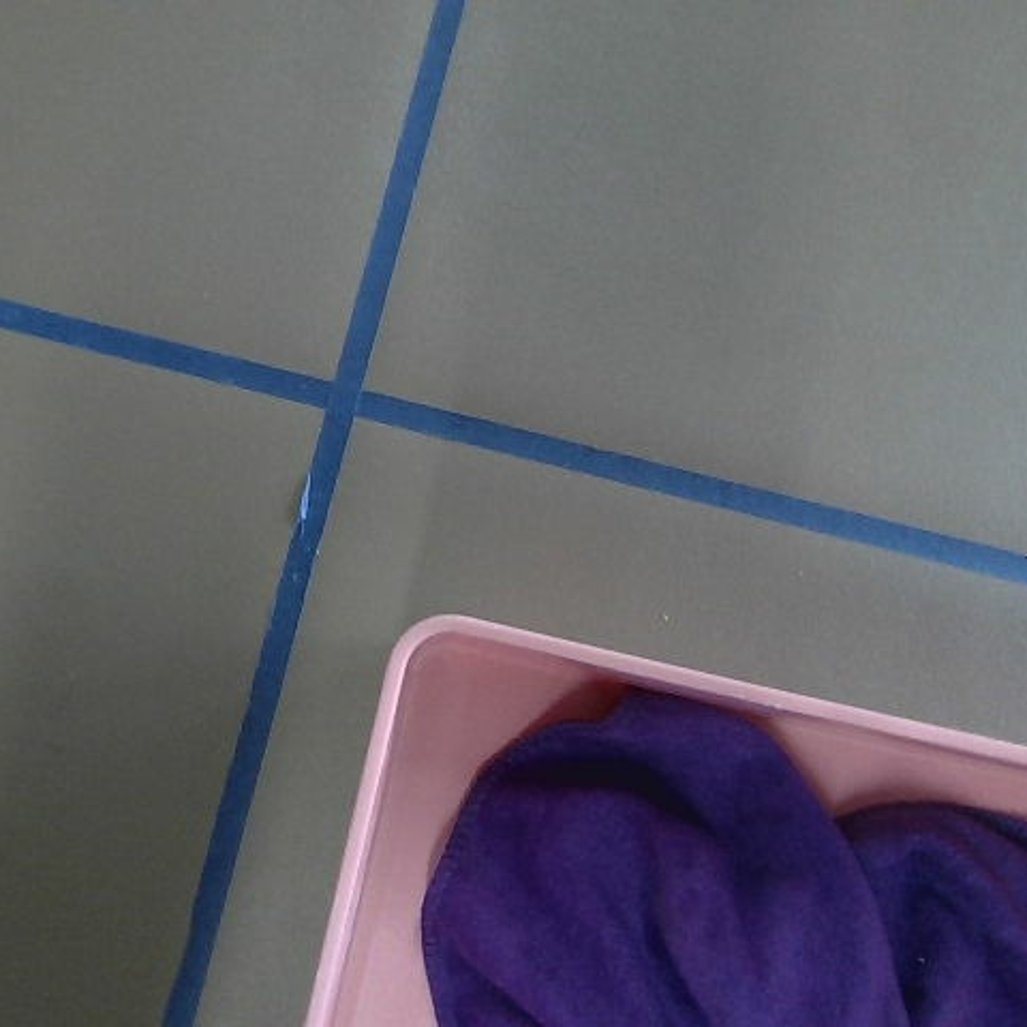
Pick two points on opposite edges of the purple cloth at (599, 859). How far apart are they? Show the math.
Real size ≈ 13.2 cm
Edges: (441, 859), (852, 859)
Apparent size = 852 - 441 = 411 px
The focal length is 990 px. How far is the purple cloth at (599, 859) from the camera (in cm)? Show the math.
Depth = focal length × real size / apparent size = 990 × 13.2 / 411 = 31.8 cm
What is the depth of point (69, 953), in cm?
33.0
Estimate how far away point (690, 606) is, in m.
0.349
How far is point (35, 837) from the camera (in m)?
0.333
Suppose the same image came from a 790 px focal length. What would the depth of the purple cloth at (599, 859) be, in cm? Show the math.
Depth = focal length × real size / apparent size = 790 × 13.2 / 411 = 25.4 cm
